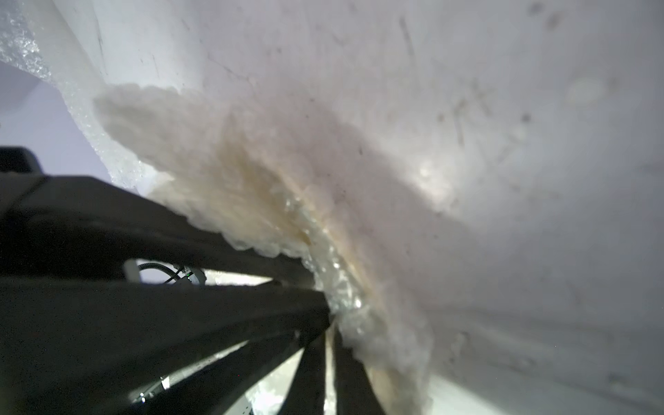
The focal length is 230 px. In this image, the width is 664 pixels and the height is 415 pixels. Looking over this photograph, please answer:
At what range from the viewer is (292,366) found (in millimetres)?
71

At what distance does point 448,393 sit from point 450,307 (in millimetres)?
44

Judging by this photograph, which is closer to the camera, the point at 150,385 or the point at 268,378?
the point at 150,385

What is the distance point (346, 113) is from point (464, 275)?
5.0 cm

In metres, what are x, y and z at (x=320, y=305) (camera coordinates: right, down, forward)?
(-0.003, 0.032, 0.080)

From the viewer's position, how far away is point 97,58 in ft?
0.753

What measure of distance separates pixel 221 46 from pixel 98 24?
177 millimetres

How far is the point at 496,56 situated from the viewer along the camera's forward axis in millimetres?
39

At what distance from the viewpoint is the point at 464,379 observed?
0.258 ft

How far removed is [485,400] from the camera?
0.077 meters

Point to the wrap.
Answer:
(351,309)

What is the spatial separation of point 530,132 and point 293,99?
2.30 inches

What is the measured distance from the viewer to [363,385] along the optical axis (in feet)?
0.215

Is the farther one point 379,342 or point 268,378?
point 268,378

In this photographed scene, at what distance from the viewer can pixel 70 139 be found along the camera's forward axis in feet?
1.449

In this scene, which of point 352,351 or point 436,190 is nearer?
point 436,190

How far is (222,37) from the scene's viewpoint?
8.1cm

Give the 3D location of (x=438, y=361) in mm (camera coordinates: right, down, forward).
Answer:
(40, 52, 83)
